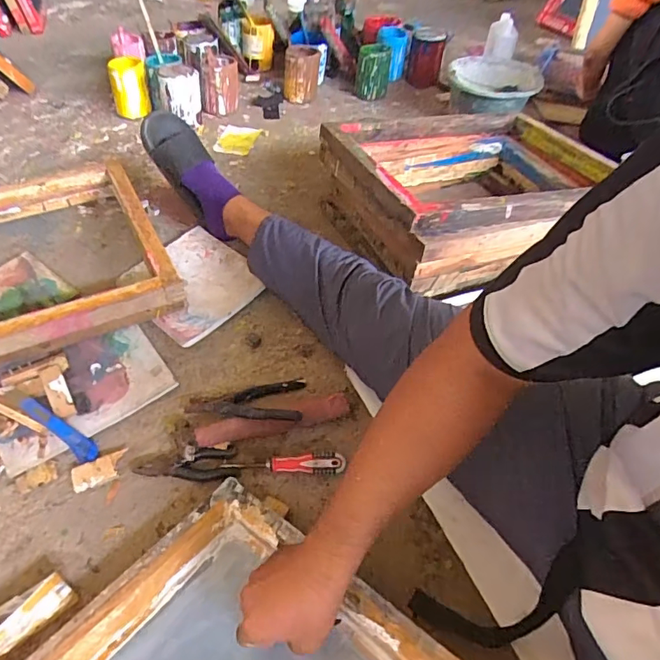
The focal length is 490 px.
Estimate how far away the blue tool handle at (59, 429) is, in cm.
71.9
